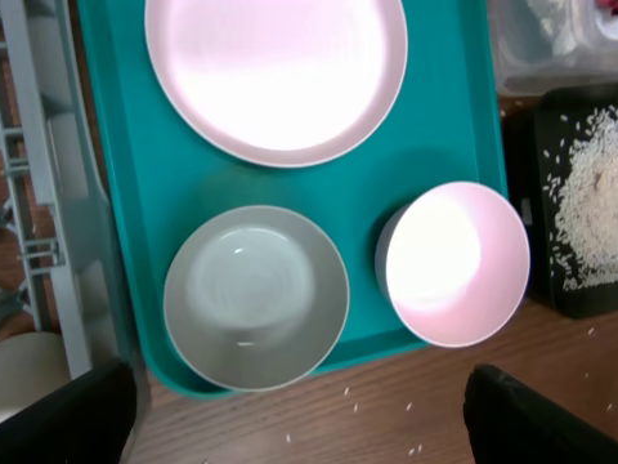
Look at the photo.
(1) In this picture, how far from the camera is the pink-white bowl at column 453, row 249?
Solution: Approx. 34.8 centimetres.
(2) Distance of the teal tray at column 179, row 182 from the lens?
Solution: Approx. 29.8 centimetres.
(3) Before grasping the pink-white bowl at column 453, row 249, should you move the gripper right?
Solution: Yes.
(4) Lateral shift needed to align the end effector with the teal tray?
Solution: Left 8.7 centimetres.
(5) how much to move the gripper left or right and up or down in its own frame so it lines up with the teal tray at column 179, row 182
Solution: Left 8.7 centimetres and down 2.6 centimetres.
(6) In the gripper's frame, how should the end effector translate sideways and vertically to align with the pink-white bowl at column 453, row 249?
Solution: Right 12.6 centimetres and down 9.3 centimetres.
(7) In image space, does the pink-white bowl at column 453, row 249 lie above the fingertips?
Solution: Yes.
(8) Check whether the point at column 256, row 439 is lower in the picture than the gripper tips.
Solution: Yes.
